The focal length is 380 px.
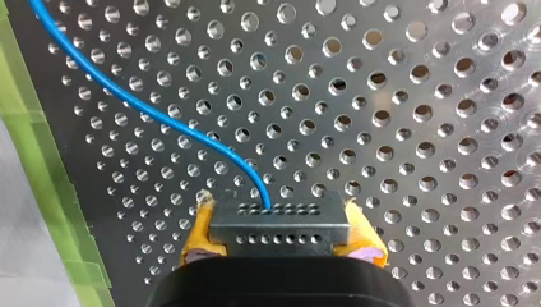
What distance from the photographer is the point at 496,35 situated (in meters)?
0.174

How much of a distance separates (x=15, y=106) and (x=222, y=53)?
0.535 feet

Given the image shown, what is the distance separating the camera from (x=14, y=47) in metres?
0.249

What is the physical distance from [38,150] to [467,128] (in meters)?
0.281

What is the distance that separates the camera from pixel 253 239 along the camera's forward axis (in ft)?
0.381

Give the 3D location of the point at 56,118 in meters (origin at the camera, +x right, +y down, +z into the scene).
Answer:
(-0.147, -0.031, 0.263)

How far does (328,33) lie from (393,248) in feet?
0.437

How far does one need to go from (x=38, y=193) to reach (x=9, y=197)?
0.135 ft

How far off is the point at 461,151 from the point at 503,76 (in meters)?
0.041

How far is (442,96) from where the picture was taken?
0.192 meters

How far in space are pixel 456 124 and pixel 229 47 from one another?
0.125 meters

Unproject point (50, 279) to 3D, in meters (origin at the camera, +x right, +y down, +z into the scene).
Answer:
(-0.200, 0.104, 0.348)

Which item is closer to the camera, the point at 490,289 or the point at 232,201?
the point at 232,201

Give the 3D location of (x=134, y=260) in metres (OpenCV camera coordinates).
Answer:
(-0.108, 0.075, 0.301)

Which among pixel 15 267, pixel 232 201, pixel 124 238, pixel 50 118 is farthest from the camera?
pixel 15 267

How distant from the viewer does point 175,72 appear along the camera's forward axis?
0.737 feet

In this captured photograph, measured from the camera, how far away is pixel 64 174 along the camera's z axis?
283mm

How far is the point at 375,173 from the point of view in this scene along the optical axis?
217mm

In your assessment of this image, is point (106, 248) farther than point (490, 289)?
Yes

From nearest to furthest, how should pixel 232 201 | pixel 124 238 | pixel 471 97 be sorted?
1. pixel 232 201
2. pixel 471 97
3. pixel 124 238

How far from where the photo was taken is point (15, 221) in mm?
330

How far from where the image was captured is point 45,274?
1.140 ft

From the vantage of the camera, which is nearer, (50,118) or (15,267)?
(50,118)
